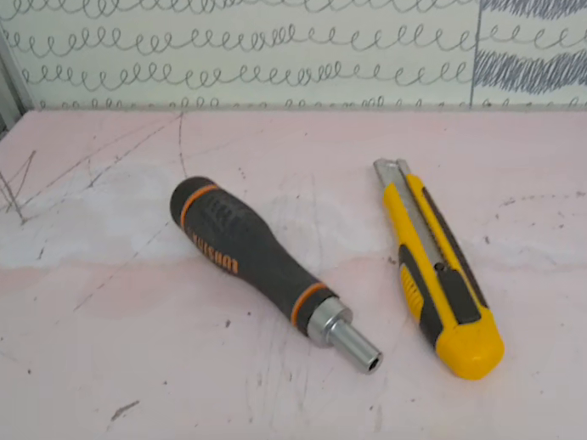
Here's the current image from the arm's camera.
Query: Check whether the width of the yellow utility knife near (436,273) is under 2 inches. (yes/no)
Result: Yes.
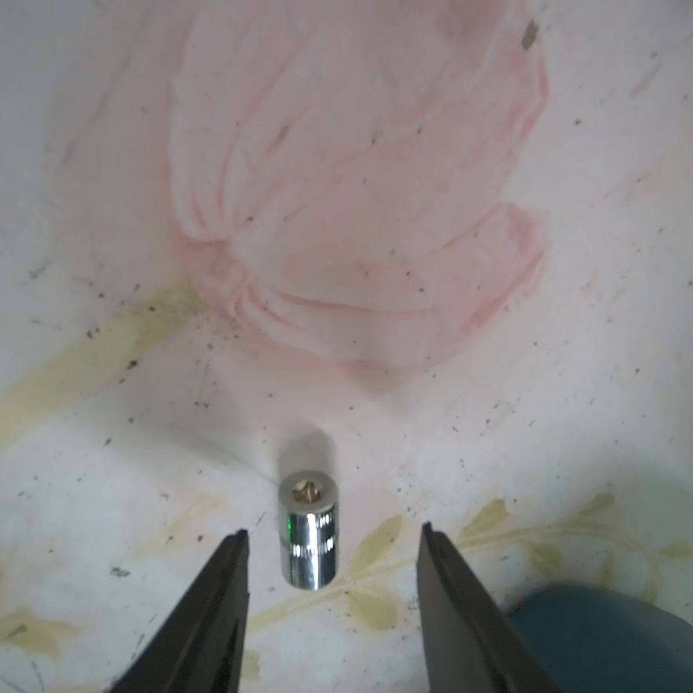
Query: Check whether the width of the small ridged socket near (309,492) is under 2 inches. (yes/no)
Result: Yes.
